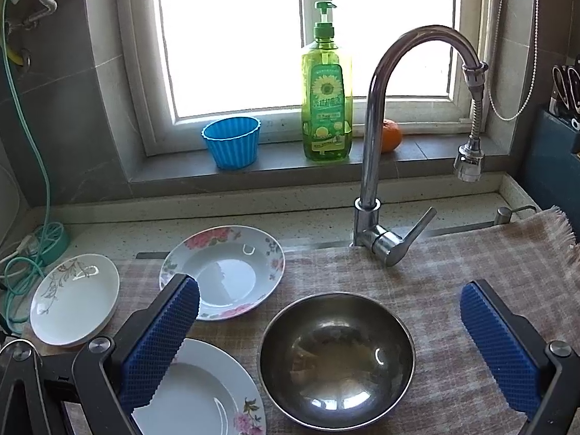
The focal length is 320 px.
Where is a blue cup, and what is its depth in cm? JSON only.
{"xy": [231, 141], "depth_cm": 53.0}
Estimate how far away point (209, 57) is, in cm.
58.3
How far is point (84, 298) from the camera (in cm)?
36.4
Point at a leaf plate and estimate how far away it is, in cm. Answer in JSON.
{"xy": [74, 298], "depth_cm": 35.9}
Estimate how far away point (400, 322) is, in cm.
28.3
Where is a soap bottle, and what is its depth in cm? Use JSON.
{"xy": [327, 95], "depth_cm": 51.4}
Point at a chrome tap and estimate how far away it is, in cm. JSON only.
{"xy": [374, 150], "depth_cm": 39.3}
